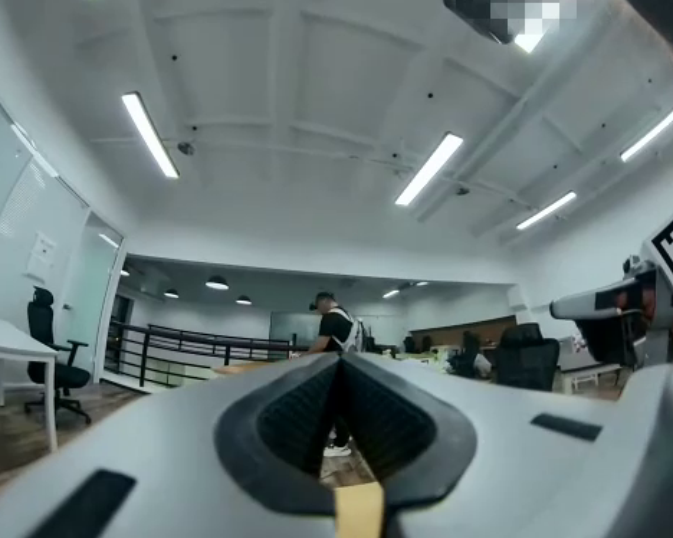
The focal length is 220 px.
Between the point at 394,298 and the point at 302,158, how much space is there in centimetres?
443.0

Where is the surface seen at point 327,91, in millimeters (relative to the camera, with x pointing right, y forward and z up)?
(-109, 2053, 2060)

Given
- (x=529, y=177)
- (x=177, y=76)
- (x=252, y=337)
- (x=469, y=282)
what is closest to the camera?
(x=177, y=76)

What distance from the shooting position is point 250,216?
340.1 cm

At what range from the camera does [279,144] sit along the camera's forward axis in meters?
2.730

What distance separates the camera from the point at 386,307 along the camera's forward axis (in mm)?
5851

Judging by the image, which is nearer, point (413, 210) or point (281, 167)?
point (281, 167)

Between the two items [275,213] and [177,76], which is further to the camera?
[275,213]

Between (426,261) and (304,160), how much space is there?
2790 millimetres

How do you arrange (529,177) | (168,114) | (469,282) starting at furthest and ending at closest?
(469,282), (529,177), (168,114)

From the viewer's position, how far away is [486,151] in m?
2.419

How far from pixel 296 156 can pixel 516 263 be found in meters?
5.624

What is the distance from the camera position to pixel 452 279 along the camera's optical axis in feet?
12.792

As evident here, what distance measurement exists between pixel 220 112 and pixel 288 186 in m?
1.738

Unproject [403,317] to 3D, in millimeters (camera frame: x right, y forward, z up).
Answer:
(1855, 5881, -1359)

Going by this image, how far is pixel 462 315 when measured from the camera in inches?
215.41

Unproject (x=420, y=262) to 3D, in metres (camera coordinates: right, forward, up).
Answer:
(1.546, 3.844, 0.106)

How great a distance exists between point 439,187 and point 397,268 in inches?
60.92

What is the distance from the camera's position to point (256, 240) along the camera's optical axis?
3.297m

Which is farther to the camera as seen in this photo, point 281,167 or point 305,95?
point 281,167

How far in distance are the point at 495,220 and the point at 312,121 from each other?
160.33 inches

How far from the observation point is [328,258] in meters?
3.463

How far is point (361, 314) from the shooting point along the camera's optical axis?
222.90 inches
